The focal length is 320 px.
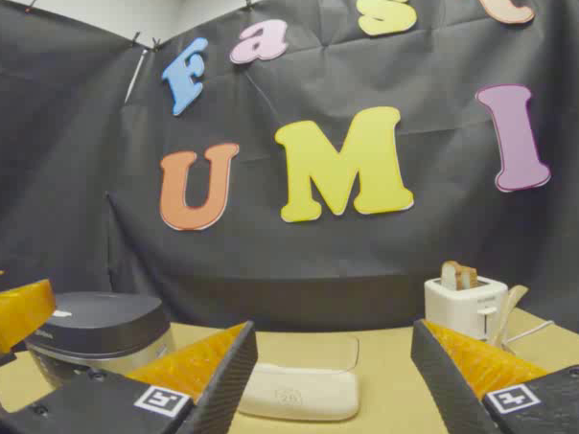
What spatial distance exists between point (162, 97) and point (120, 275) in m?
0.830

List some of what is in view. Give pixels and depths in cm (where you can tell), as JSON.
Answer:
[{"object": "rice cooker", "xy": [103, 326]}, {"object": "spoon", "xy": [514, 297], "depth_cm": 37.0}]

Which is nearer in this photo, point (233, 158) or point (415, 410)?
point (415, 410)

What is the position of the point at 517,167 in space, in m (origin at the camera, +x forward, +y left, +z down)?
(0.600, -0.537, -0.136)

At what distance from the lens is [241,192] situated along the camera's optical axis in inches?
36.65

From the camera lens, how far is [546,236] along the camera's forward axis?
0.581m

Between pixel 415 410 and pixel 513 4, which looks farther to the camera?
pixel 513 4

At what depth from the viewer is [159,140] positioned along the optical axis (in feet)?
3.662

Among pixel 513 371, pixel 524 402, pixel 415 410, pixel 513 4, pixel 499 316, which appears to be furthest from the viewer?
pixel 513 4

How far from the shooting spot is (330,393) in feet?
1.278

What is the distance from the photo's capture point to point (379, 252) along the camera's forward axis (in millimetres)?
745

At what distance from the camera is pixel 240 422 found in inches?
14.84

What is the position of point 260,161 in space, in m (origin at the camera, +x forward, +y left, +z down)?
(0.921, 0.088, -0.187)

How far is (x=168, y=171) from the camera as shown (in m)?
1.068

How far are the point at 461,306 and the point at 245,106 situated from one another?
0.888 meters

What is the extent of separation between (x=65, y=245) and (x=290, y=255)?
0.874 m

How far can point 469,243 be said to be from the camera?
66.0 centimetres

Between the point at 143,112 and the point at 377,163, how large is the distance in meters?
0.988
